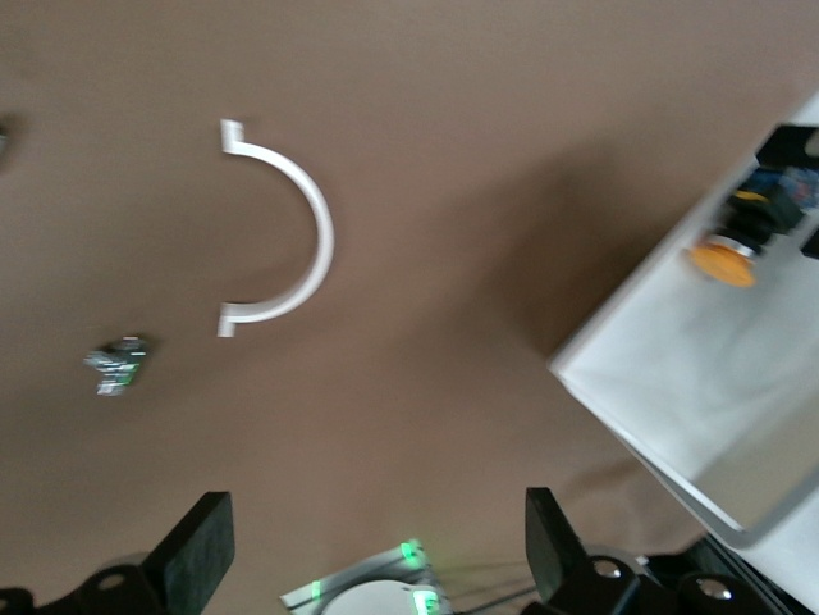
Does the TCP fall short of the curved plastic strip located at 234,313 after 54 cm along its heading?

No.

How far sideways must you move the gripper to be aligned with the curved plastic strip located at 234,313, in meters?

0.160 m left.

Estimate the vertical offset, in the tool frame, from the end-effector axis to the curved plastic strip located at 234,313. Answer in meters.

0.035 m up.

